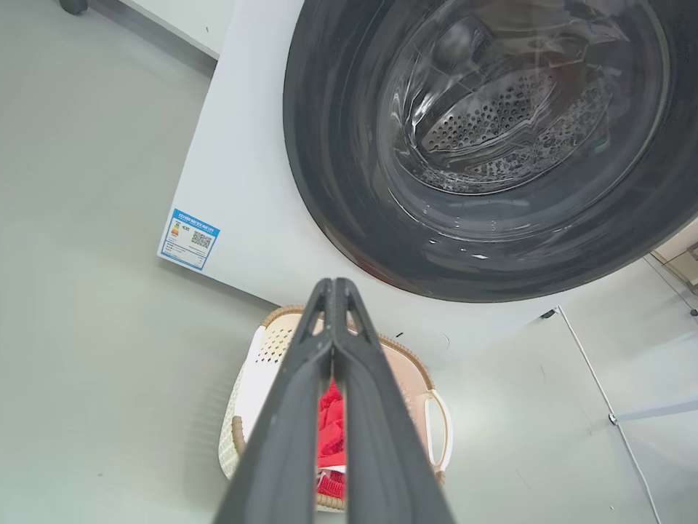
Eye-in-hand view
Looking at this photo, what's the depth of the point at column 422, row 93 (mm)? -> 393 mm
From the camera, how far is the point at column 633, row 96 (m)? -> 0.376 m
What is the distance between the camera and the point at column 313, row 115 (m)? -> 0.369 m
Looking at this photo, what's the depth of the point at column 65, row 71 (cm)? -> 72.1 cm
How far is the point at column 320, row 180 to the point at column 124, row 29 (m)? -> 0.979 m
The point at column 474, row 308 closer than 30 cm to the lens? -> No
